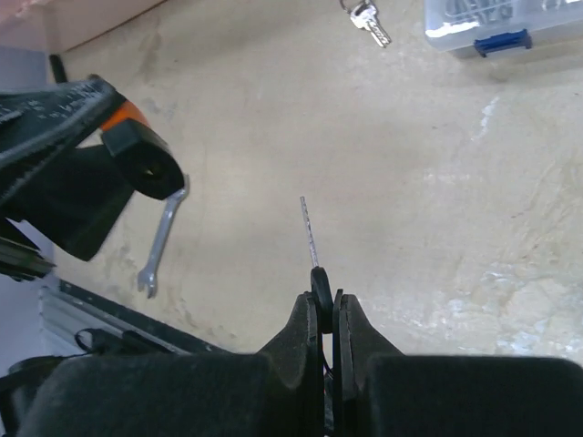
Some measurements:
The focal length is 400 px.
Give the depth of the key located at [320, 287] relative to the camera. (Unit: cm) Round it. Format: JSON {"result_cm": 14}
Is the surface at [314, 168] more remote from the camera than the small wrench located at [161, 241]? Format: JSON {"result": false}
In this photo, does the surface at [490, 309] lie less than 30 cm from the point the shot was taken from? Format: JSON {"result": true}
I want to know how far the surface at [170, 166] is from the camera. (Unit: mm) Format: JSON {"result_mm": 201}
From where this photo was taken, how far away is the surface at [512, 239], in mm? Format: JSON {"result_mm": 235}
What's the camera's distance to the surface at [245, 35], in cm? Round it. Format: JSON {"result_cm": 38}
